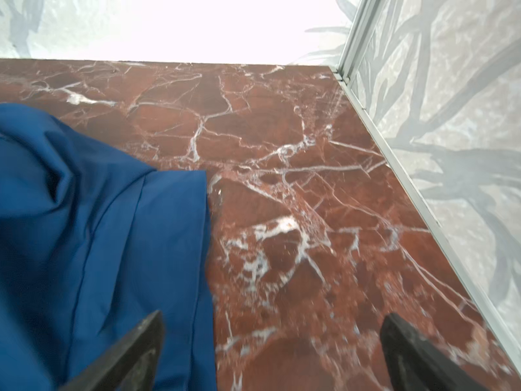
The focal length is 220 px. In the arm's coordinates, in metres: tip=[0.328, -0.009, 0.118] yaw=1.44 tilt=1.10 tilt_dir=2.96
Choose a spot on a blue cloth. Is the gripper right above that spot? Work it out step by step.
Blue cloth: at (82, 237)
Spot straight below the gripper: (253, 345)
Offset right in the picture ≈ -0.118 m
Offset up in the picture ≈ 0.051 m
Picture right, in the arm's axes = (cos(yaw), sin(yaw)) = (cos(1.44), sin(1.44)) = (0.130, 0.991)
Picture up, in the arm's axes = (-sin(yaw), cos(yaw)) = (-0.991, 0.130)
Move = offset right · picture right + offset up · picture up = -0.118 · (0.130, 0.991) + 0.051 · (-0.991, 0.130) = (-0.066, -0.110) m
Target = tip + move = (0.328, -0.009) + (-0.066, -0.110) = (0.262, -0.119) m
Distance to move = √((-0.066)² + (-0.110)²) = 0.128 m
Lined up (within 0.02 m)? 0.128 ≥ 0.02, so no
